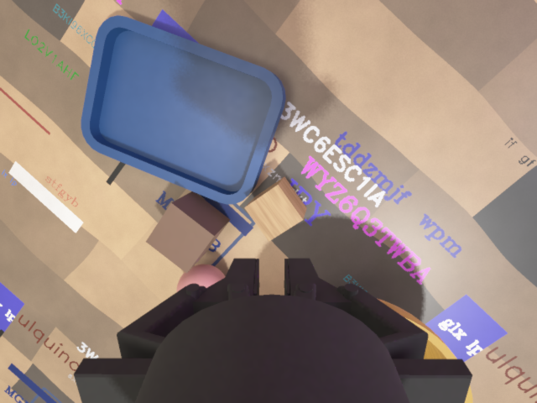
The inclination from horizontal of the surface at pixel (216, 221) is 90°.
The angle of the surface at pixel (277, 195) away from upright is 90°.
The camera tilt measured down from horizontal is 72°.
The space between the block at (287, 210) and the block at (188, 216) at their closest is 2.7cm.
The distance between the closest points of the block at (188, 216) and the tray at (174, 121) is 0.5cm.
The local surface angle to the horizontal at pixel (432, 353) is 66°.
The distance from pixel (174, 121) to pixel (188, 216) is 7.4cm.
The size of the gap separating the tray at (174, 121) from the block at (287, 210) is 0.4cm.
